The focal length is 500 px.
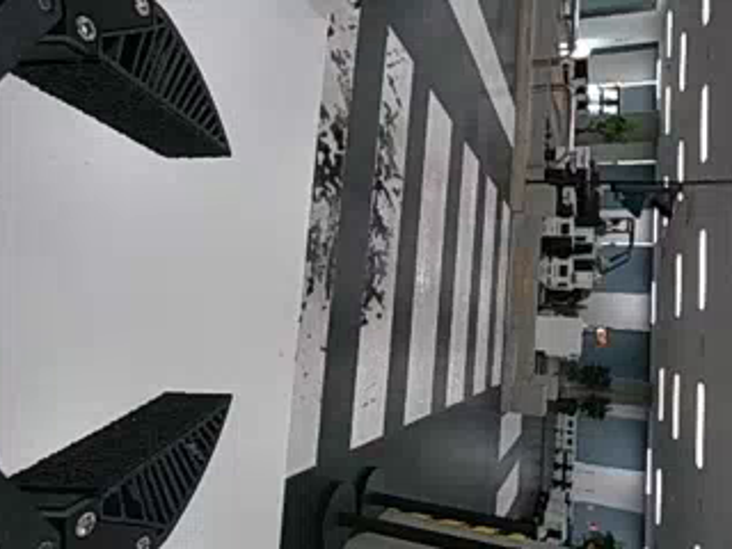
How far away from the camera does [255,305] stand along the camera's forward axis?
1.912 ft

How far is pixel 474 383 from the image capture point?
16.059 ft

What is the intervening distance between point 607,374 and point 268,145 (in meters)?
14.87

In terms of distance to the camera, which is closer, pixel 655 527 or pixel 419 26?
pixel 419 26

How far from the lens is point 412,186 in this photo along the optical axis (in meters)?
3.14

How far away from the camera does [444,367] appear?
3.93 metres

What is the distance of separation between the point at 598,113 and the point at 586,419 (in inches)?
341.88

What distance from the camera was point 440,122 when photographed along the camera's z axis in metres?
3.57

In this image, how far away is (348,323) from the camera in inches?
95.81

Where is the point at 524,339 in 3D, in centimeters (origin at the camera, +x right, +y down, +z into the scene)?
(230.6, 94.4, 704.0)

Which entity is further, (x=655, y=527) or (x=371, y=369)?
(x=655, y=527)

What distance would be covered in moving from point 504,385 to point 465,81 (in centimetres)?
390.2

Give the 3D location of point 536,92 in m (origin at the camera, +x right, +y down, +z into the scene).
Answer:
(2.483, -2.651, 7.029)

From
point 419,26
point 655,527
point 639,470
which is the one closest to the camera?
point 419,26

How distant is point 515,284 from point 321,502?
5068 millimetres

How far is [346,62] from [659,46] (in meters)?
13.58

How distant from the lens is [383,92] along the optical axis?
105.46 inches

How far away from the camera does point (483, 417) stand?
210.67 inches

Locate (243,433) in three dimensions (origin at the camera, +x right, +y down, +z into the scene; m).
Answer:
(-0.137, 0.180, 0.573)

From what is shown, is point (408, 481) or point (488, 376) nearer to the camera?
point (408, 481)

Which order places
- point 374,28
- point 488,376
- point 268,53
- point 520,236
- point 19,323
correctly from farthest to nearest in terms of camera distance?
point 520,236, point 488,376, point 374,28, point 268,53, point 19,323

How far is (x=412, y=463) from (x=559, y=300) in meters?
7.49

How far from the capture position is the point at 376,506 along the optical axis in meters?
2.71
